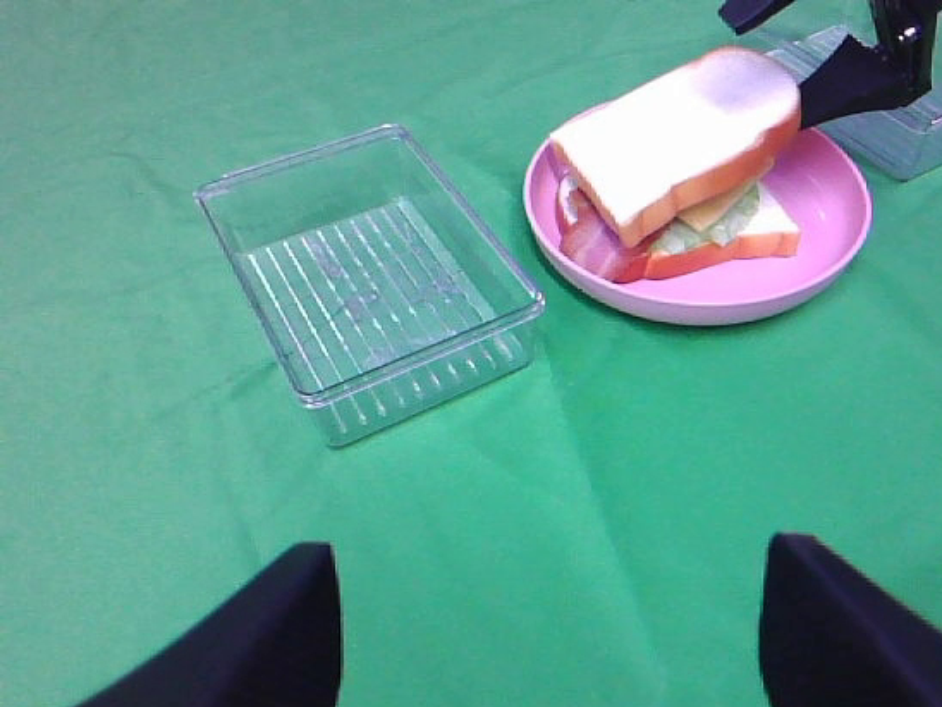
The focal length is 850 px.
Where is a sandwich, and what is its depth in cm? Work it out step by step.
Location: (662, 193)
Edges: (558, 186), (785, 146)
Apparent size = √((785 - 558)² + (186 - 146)²) = 230 px
Physical size ≈ 13.8 cm
Distance = focal length · physical size / apparent size = 850 · 13.8 / 230 = 51.0 cm
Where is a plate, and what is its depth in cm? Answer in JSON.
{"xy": [815, 179], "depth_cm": 55.2}
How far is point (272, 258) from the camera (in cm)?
53.0
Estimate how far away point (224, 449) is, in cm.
43.7
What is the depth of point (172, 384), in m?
0.466
